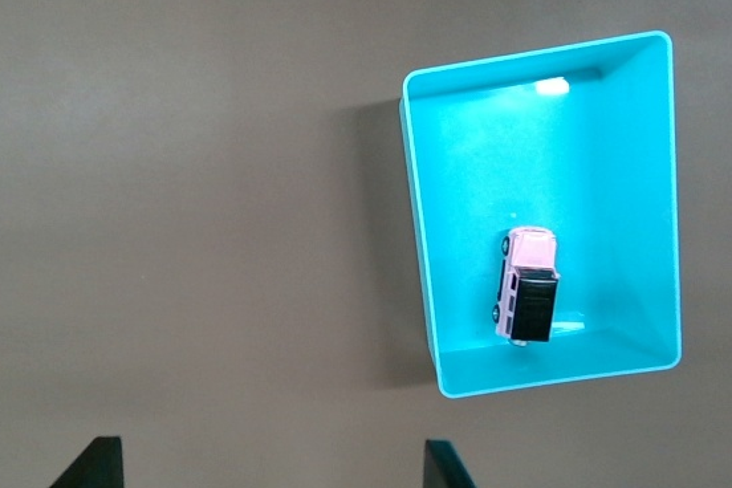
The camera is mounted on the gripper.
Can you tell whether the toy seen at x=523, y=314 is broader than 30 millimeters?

Yep.

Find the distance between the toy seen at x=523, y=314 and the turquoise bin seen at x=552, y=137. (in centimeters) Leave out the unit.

19.8

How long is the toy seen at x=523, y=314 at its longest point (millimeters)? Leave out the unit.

130

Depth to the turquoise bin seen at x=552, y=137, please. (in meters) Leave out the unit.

0.561

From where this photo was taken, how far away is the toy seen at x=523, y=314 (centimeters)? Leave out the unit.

54.9

